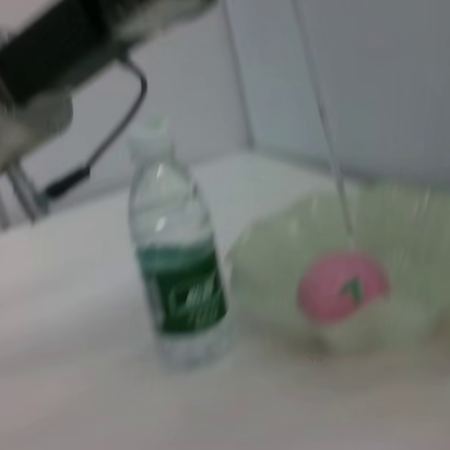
**Question:** Is the left half of the image free of the pink peach?
**Answer:** yes

**Question:** Scanning the image like a line of English text, which would you come to first, the bottle seen at [174, 275] or the pink peach?
**Answer:** the bottle

